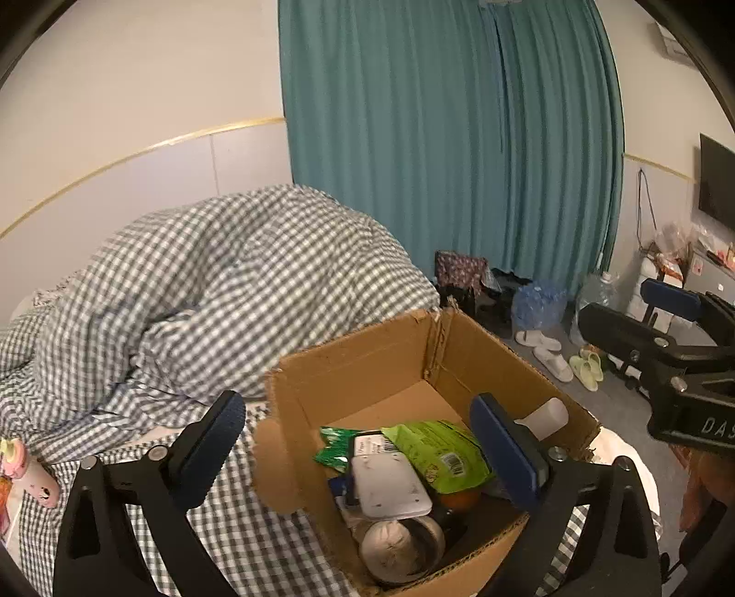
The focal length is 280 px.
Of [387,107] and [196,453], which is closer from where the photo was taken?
[196,453]

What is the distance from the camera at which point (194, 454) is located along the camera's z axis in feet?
0.233

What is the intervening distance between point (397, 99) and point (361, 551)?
68.86 inches

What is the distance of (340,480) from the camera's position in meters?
0.309

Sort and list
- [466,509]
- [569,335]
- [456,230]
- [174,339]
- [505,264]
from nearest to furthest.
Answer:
[466,509], [174,339], [569,335], [456,230], [505,264]

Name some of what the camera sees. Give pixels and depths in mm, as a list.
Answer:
- green snack bag (436,450): 266 mm
- round metal tin (404,546): 223 mm
- open cardboard box (367,367): 387 mm
- heaped checked duvet (229,294): 402 mm
- teal curtain (436,137): 1432 mm

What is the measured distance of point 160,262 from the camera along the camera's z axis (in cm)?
34.1

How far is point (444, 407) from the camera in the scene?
1.332 ft

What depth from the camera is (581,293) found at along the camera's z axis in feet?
4.238

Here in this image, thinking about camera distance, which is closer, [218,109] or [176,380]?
[176,380]

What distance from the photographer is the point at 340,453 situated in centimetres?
33.2

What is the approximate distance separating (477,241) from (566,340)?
980mm

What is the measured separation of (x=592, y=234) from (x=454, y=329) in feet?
5.972

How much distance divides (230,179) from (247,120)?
0.275 metres

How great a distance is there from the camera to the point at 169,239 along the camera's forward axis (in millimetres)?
352

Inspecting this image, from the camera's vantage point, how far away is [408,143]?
138.4cm

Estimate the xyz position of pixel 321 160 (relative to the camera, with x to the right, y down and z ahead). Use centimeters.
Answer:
(-16.8, -74.1, 121.4)

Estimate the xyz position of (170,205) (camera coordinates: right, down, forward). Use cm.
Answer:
(-78.3, -45.8, 93.8)
